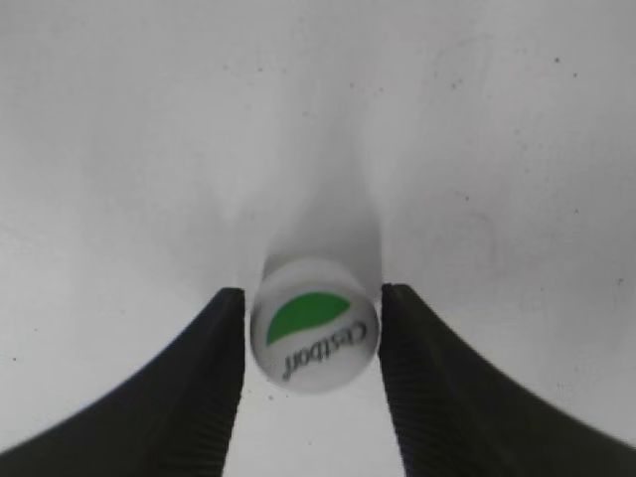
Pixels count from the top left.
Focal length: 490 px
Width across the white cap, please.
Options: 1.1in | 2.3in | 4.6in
1.1in
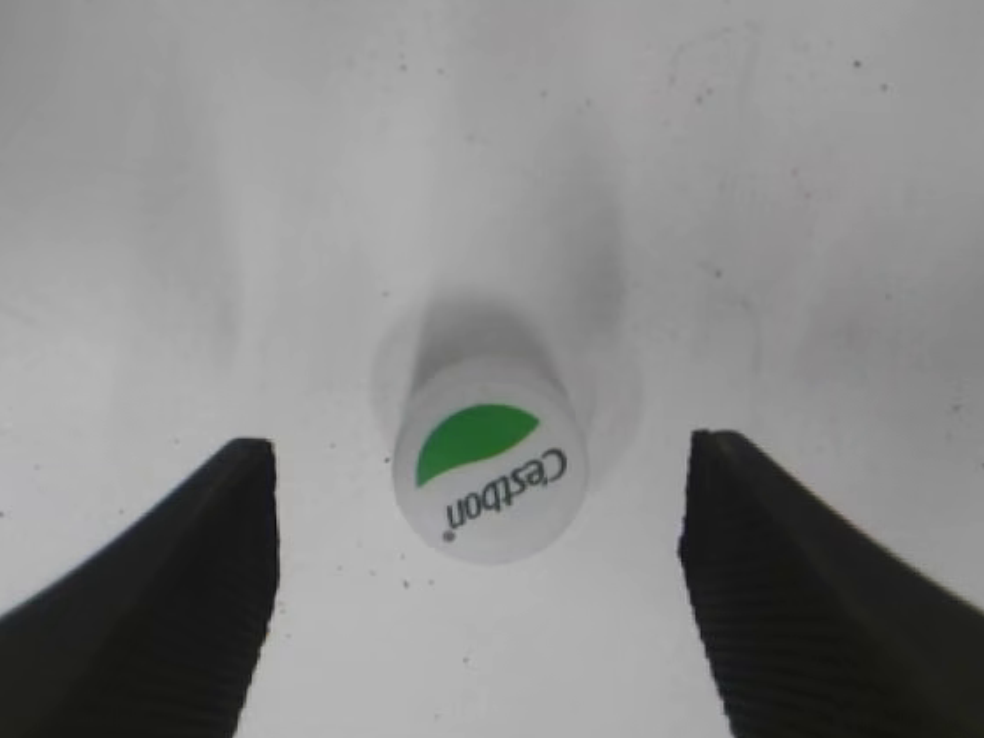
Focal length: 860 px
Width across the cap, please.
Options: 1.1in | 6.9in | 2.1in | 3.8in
1.1in
